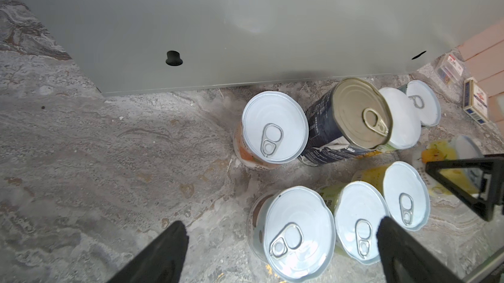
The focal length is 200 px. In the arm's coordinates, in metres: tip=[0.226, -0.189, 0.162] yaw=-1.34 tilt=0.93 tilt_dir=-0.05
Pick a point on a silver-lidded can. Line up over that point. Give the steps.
Silver-lidded can: at (348, 117)
Spot straight below the gripper: (230, 219)
Offset right in the image ≈ 0.090 m
Offset up in the image ≈ 0.086 m
Image right, in the arm's axes = (cos(yaw), sin(yaw)) = (cos(-1.34), sin(-1.34)) = (0.229, -0.973)
Image up, in the arm's axes = (-sin(yaw), cos(yaw)) = (0.973, 0.229)
Move = offset right * image right + offset up * image up = 0.090 * (0.229, -0.973) + 0.086 * (0.973, 0.229) = (0.104, -0.068) m
Target = tip + move = (0.226, -0.189) + (0.104, -0.068) = (0.330, -0.257) m
Length of the move = sqrt(0.104^2 + (-0.068)^2) = 0.124 m
Lined up before moving (within 0.02 m)? 0.124 >= 0.02, so no
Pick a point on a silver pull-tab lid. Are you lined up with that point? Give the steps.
Silver pull-tab lid: at (381, 129)
Spot straight below the gripper: (230, 219)
Offset right in the image ≈ 0.127 m
Offset up in the image ≈ 0.078 m
Image right, in the arm's axes = (cos(yaw), sin(yaw)) = (cos(-1.34), sin(-1.34)) = (0.229, -0.973)
Image up, in the arm's axes = (-sin(yaw), cos(yaw)) = (0.973, 0.229)
Move = offset right * image right + offset up * image up = 0.127 * (0.229, -0.973) + 0.078 * (0.973, 0.229) = (0.105, -0.106) m
Target = tip + move = (0.226, -0.189) + (0.105, -0.106) = (0.331, -0.295) m
Length of the move = sqrt(0.105^2 + (-0.106)^2) = 0.149 m
Lined up (within 0.02 m)? 0.149 >= 0.02, so no
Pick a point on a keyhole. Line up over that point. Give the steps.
Keyhole: at (173, 58)
Spot straight below the gripper: (230, 219)
Offset right in the image ≈ -0.075 m
Offset up in the image ≈ 0.133 m
Image right, in the arm's axes = (cos(yaw), sin(yaw)) = (cos(-1.34), sin(-1.34)) = (0.229, -0.973)
Image up, in the arm's axes = (-sin(yaw), cos(yaw)) = (0.973, 0.229)
Move = offset right * image right + offset up * image up = -0.075 * (0.229, -0.973) + 0.133 * (0.973, 0.229) = (0.112, 0.103) m
Target = tip + move = (0.226, -0.189) + (0.112, 0.103) = (0.338, -0.086) m
Length of the move = sqrt(0.112^2 + 0.103^2) = 0.152 m
Lined up before moving (within 0.02 m)? 0.152 >= 0.02, so no
